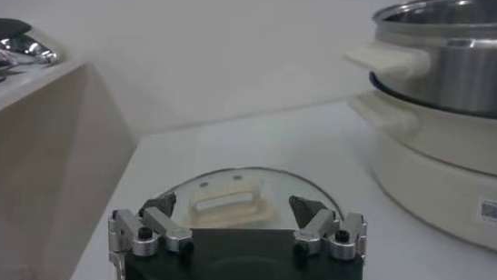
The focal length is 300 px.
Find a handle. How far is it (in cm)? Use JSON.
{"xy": [402, 63], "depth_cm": 26.6}
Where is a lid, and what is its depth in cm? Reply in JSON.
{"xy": [233, 197], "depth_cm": 35.9}
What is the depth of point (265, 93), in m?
0.681
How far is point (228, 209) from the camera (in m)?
0.361
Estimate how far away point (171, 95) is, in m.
0.679
